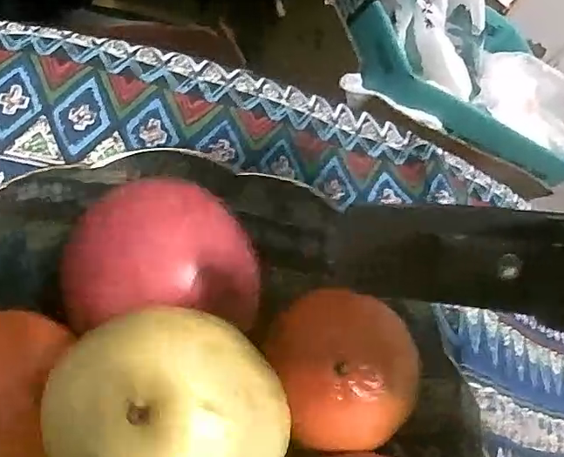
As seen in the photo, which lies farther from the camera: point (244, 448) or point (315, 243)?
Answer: Point (315, 243).
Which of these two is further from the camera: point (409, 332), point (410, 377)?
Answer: Point (409, 332).
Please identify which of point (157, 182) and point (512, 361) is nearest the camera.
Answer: Point (157, 182).
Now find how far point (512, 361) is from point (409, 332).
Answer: 13.1 cm.
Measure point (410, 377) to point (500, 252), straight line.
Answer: 12.7 cm.
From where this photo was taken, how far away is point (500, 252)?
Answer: 8.8 cm.
